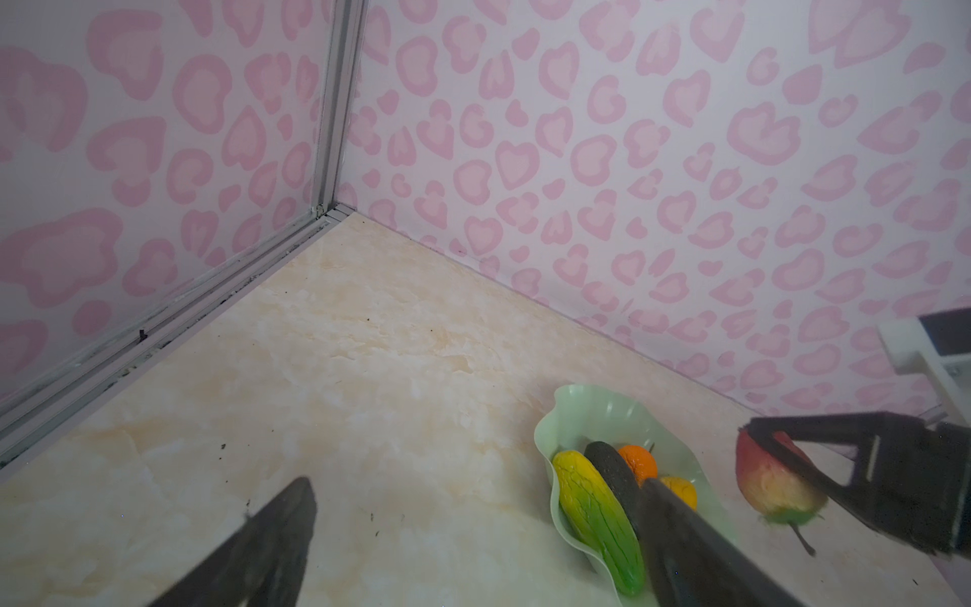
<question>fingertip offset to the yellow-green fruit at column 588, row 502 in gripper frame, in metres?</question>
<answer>Right 0.113 m, down 0.218 m and forward 0.148 m.</answer>
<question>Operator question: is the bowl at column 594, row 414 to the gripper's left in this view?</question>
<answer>No.</answer>
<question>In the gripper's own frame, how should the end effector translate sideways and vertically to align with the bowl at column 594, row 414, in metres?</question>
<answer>Right 0.157 m and down 0.222 m.</answer>
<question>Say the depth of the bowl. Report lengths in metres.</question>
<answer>0.429 m.</answer>
